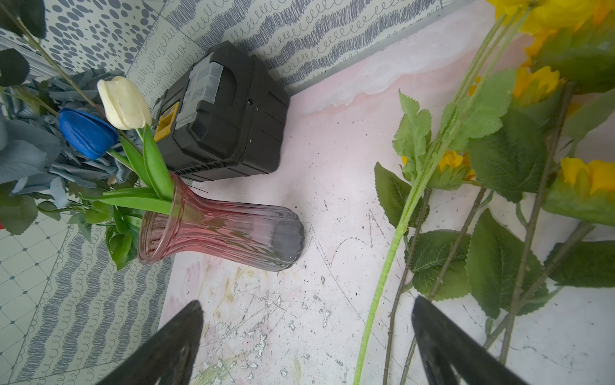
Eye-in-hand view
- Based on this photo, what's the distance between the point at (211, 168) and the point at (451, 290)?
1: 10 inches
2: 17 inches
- 2
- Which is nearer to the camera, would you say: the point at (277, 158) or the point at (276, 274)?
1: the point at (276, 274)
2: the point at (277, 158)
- 1
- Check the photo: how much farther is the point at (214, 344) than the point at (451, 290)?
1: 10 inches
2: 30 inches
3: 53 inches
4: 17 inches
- 1
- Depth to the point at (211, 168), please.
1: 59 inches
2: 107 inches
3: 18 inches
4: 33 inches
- 3
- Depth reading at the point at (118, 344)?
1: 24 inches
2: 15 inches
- 1
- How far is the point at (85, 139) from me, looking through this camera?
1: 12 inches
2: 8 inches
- 2
